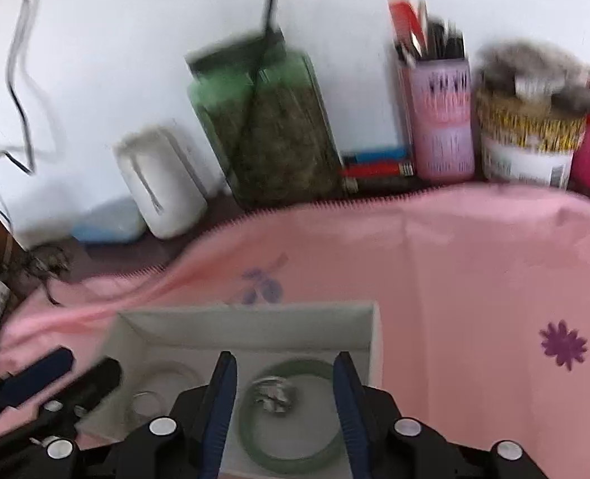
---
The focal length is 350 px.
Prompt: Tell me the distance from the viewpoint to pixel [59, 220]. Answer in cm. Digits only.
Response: 49.0

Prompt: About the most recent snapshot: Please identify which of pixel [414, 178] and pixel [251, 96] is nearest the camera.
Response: pixel [251, 96]

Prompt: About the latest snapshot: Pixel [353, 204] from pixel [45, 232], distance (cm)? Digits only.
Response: 55.6

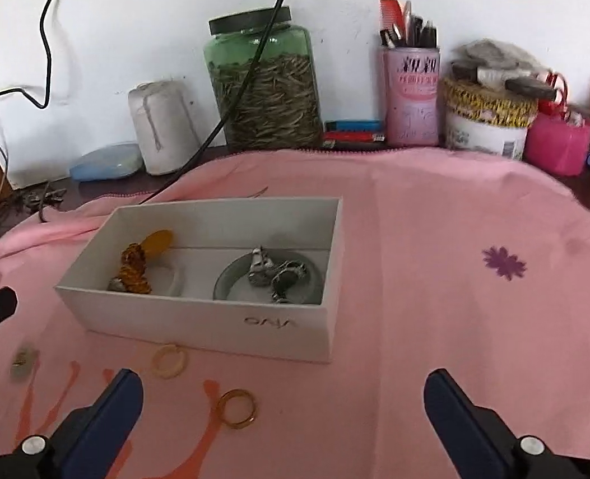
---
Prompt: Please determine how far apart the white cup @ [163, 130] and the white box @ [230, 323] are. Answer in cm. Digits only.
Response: 30.3

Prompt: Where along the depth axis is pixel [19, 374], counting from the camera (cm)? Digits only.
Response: 19.1

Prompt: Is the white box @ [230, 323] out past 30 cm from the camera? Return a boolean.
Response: false

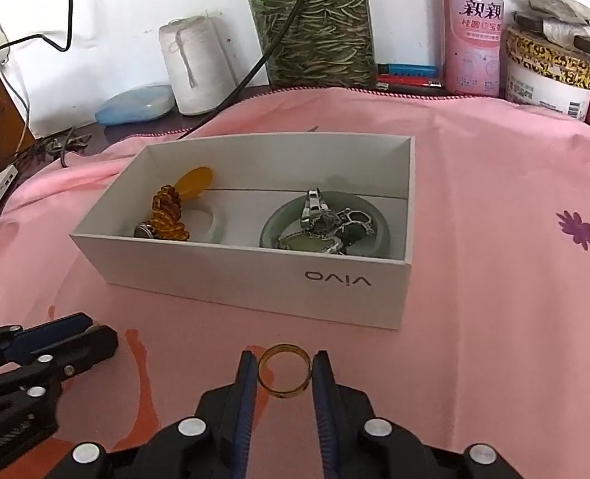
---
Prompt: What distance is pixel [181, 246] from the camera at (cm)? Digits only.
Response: 14.8

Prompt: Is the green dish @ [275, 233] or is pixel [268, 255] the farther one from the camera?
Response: green dish @ [275, 233]

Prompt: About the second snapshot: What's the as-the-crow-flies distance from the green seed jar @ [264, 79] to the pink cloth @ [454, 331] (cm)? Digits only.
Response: 27.5

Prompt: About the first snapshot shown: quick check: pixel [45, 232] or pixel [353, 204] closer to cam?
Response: pixel [353, 204]

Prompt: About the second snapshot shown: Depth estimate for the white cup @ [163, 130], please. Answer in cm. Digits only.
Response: 38.3

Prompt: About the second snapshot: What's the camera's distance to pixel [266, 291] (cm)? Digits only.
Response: 22.7

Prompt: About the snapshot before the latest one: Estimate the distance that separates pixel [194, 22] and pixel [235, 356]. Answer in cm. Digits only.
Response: 38.5

